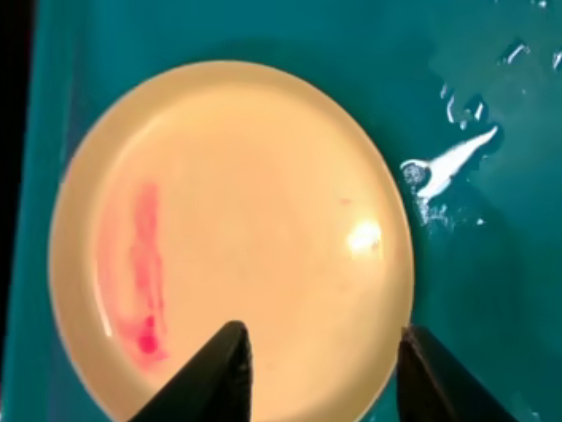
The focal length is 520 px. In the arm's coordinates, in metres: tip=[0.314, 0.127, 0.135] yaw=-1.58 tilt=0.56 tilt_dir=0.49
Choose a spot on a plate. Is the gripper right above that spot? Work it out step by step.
Plate: at (233, 220)
Spot straight below the gripper: (411, 259)
Error right in the image ≈ -0.087 m
Error up in the image ≈ 0.015 m
Image right, in the arm's axes = (cos(yaw), sin(yaw)) = (cos(-1.58), sin(-1.58)) = (-0.009, -1.000)
Image up, in the arm's axes = (-sin(yaw), cos(yaw)) = (1.000, -0.009)
Move = error right × image right + error up × image up = -0.087 × (-0.009, -1.000) + 0.015 × (1.000, -0.009) = (0.016, 0.087) m
Goal = tip + move = (0.314, 0.127) + (0.016, 0.087) = (0.330, 0.214) m
Length of the move = √(0.016² + 0.087²) = 0.088 m
Lined up (within 0.02 m)? 0.088 ≥ 0.02, so no
